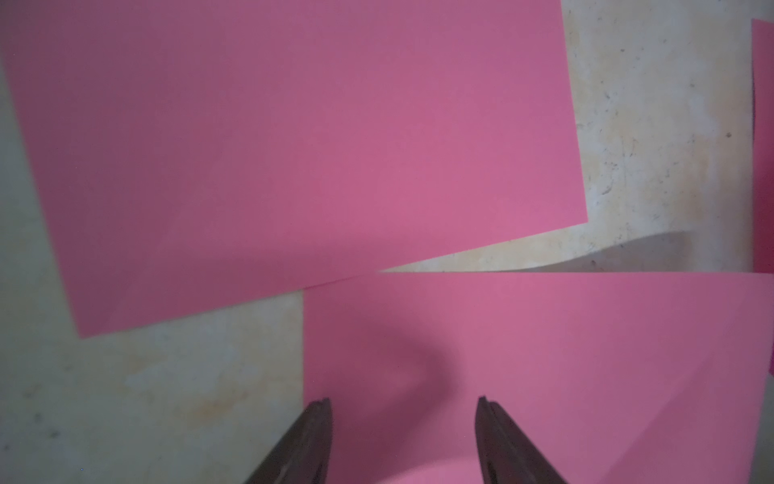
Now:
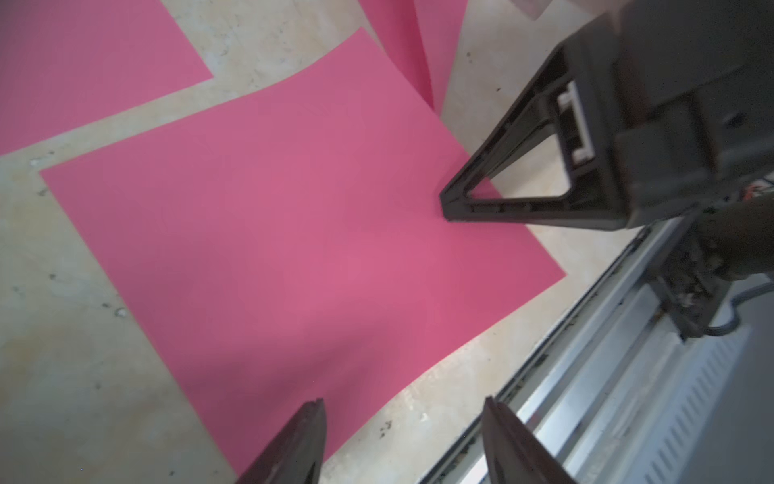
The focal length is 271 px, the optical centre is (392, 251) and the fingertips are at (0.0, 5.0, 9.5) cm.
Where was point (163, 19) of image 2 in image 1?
[566, 123]
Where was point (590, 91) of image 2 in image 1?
out of view
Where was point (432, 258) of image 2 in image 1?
out of view
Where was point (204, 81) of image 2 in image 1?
[577, 225]
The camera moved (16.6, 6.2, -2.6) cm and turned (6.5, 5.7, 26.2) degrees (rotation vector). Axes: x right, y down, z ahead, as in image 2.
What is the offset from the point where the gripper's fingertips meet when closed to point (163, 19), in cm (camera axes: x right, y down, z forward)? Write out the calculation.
Match in image 1: (566, 123)
Lens distortion: small
Without the rotation = (566, 123) rotated by (-6.5, -5.7, -26.2) degrees = (464, 112)
Disparity in x = 464 - 163 = 301 px
Pixels from centre = 464 - 392 = 72 px
Depth = (focal length · move right - pixels from centre · move ahead) / disparity = (271 · 16.6 - 72 · (-2.6)) / 301 = (4498.6 - (-187.2)) / 301 = 4685.8 / 301 = 15.6 cm
Right of the camera ≈ -13.2 cm
Down from the camera ≈ -12.5 cm
Offset = (right, down, depth) - fingertips = (-13.2, -12.5, 15.6) - (0.0, 5.0, 9.5) = (-13.2, -17.5, 6.1) cm
Between the fingers? no
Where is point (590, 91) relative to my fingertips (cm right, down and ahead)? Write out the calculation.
Match in image 1: out of view, so can't triangulate
Depth by eye ≈ 8.9 cm
Right of the camera ≈ 6.5 cm
Down from the camera ≈ -4.9 cm
Offset = (right, down, depth) - fingertips = (6.5, -4.9, 8.9) - (0.0, 5.0, 9.5) = (6.5, -9.9, -0.6) cm
Between the fingers? no
